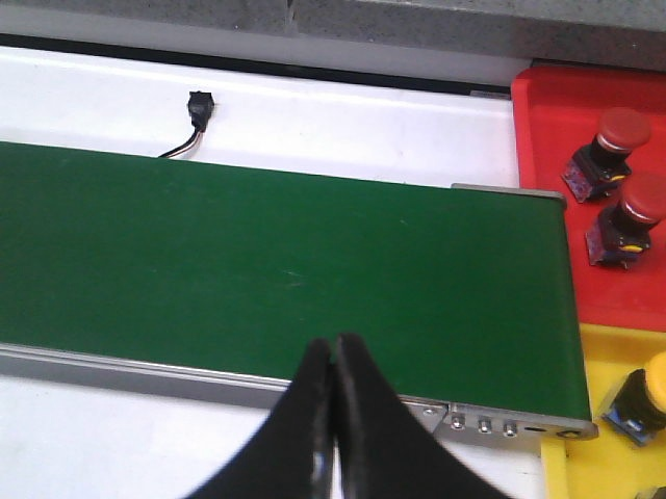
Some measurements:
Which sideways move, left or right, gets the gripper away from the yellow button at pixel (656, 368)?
left
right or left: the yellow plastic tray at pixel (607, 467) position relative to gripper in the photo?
right
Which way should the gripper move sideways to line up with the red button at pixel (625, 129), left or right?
right
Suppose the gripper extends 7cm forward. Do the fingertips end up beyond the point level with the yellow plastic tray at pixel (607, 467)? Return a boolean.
false
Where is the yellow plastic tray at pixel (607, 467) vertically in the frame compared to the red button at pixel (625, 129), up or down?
down
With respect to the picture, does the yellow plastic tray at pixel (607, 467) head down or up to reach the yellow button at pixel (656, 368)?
up
